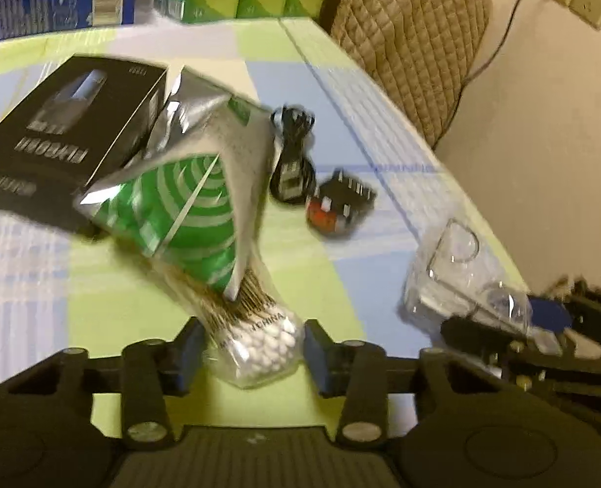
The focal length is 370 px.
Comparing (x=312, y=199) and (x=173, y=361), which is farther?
(x=312, y=199)

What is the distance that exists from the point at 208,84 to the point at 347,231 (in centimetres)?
13.6

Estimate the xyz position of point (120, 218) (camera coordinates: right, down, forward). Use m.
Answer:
(-0.075, -0.010, 0.140)

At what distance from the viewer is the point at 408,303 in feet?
0.62

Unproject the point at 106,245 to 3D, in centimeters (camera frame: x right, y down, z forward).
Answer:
(-10.3, 0.1, 17.7)

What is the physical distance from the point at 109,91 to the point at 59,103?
3.3 cm

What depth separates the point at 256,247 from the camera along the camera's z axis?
202 mm

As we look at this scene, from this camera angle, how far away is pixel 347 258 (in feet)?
0.73

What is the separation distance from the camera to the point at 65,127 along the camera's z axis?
6.33 inches

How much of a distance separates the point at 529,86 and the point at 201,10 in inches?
26.40

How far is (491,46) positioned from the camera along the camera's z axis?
677mm

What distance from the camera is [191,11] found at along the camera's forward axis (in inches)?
14.25

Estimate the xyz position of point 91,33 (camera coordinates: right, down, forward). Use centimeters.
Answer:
(-22.7, -23.9, 31.1)

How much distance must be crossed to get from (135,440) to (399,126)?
1.165 feet

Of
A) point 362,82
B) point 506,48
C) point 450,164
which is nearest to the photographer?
point 362,82

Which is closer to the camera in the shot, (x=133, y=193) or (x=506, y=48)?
(x=133, y=193)

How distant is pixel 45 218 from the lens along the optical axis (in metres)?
0.16

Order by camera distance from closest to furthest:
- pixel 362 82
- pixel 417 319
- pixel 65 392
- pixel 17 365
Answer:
pixel 65 392
pixel 17 365
pixel 417 319
pixel 362 82

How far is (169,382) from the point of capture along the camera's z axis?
94mm

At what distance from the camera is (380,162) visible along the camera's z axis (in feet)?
0.97

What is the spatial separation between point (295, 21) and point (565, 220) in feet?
2.09

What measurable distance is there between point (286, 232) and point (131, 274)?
0.307 ft

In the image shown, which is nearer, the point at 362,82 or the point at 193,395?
the point at 193,395
